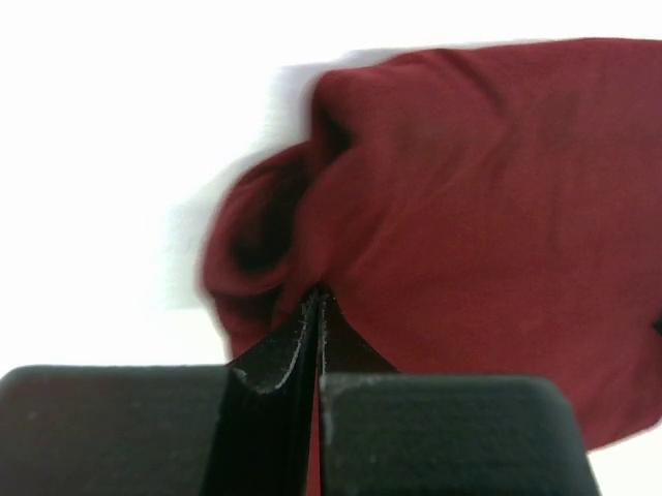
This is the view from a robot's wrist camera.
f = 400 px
How far is the surface at (95, 307) from where the picture was taken, in centimeters?

Depth: 13.2 cm.

Which is farther from the spot the photo was taken from, the surface at (148, 284) or the surface at (148, 65)?

The more distant is the surface at (148, 284).

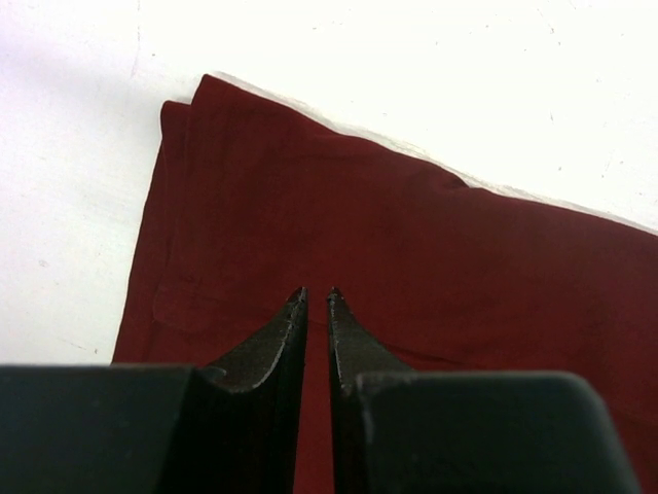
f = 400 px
How far is the surface at (642, 431) from where the picture was taken, in centimeters?

Depth: 24.0 cm.

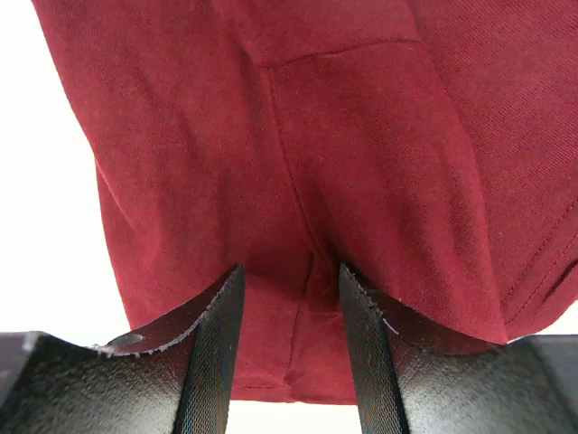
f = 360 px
How far is the surface at (253, 151) from where the picture was taken, in centimeters?

Depth: 13.0 cm.

